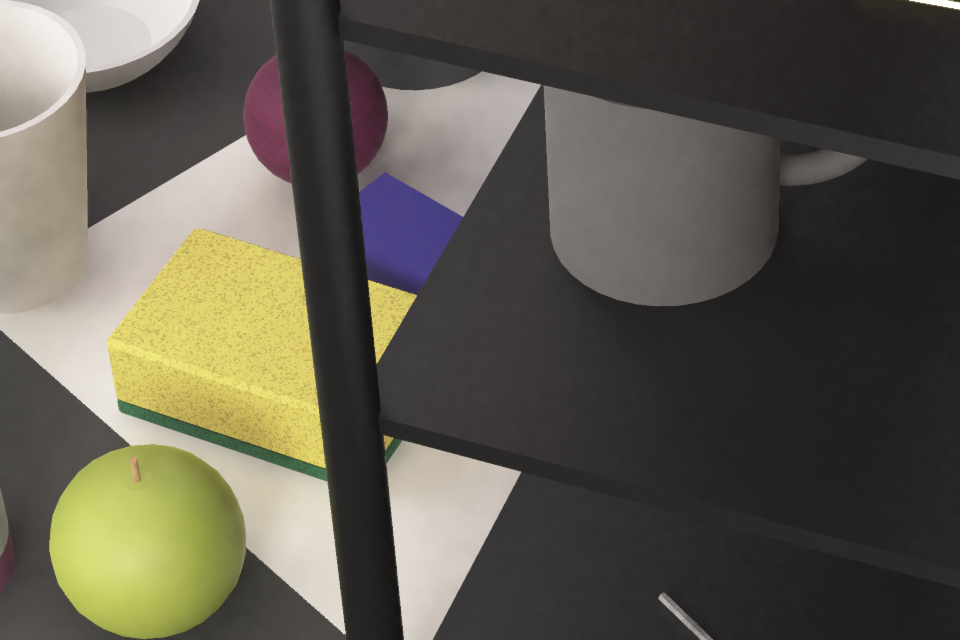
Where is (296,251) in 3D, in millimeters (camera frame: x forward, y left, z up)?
(1267, 71, 27)

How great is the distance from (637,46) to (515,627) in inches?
12.53

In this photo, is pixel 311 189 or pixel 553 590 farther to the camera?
pixel 553 590

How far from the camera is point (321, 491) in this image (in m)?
1.176

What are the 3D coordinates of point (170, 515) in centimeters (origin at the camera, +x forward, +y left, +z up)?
(109.3, 10.4, -6.6)

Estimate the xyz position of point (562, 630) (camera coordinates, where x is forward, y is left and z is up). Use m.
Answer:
(1.116, -0.028, -0.106)

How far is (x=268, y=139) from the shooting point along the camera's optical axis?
4.135ft

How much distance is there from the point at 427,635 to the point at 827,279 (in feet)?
0.688

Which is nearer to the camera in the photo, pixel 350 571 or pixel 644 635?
pixel 350 571

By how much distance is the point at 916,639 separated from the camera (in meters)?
1.105

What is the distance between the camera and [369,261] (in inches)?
48.06

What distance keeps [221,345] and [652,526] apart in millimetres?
169

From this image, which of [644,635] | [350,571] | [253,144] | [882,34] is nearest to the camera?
[882,34]

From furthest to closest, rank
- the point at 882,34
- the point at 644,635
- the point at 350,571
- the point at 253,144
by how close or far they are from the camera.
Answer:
the point at 253,144 → the point at 644,635 → the point at 350,571 → the point at 882,34

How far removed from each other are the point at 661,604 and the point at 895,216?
17.4 cm

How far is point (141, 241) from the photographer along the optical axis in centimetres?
127.5

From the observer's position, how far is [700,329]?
0.997 meters

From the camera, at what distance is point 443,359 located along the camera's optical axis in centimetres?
99.3

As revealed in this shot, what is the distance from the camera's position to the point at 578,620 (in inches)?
44.03

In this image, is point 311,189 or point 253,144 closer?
point 311,189

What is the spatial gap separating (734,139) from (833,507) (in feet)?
0.371

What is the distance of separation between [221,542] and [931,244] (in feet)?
0.861

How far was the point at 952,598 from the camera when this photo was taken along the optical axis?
111.7cm
